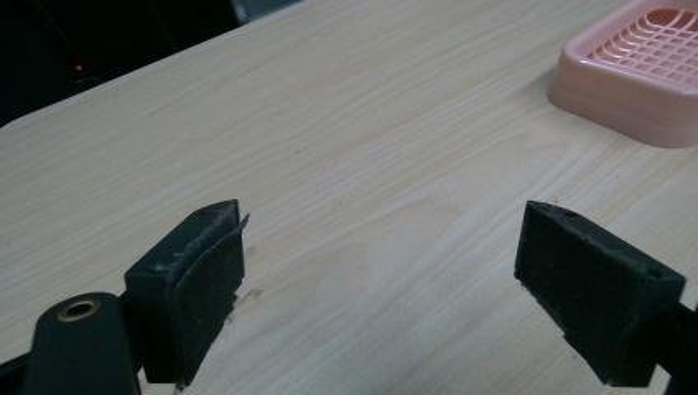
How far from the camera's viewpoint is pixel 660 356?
0.217ft

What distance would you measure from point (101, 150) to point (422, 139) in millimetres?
262

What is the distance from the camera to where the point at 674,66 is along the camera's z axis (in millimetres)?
223

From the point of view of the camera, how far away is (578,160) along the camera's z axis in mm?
201

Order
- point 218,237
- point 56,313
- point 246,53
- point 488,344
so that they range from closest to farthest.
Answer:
point 56,313 < point 218,237 < point 488,344 < point 246,53

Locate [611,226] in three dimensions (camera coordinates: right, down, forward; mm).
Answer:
(127, 14, 171)

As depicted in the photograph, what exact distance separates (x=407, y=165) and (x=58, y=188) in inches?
10.40

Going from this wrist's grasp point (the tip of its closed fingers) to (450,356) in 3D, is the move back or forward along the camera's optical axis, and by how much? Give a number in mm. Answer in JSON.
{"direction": "forward", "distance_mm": 33}

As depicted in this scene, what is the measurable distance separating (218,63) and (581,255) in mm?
371

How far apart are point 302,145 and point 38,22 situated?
5.013 ft

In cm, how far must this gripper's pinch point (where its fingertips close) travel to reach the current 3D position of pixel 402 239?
7.8

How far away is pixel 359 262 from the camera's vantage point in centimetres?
18.3

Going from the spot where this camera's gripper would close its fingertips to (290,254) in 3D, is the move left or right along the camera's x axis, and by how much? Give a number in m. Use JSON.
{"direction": "left", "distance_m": 0.041}

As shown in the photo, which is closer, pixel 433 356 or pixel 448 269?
pixel 433 356

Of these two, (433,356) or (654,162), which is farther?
(654,162)

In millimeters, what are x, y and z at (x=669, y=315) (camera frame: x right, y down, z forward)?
(58, 21, 65)

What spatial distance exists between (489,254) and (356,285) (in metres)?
0.067

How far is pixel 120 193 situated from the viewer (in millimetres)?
254

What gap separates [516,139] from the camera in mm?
221

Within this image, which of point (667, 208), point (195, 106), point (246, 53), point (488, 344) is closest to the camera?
point (488, 344)

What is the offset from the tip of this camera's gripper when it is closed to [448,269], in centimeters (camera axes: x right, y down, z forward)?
(3.8, 2.7, 5.9)

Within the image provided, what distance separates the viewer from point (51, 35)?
1.245 metres

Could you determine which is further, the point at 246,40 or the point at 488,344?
the point at 246,40

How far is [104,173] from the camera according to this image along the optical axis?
0.273 metres

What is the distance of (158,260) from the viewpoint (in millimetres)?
67

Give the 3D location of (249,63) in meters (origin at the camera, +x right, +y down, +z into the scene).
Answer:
(-0.098, -0.132, 0.349)

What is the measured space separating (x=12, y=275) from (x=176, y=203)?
0.348ft
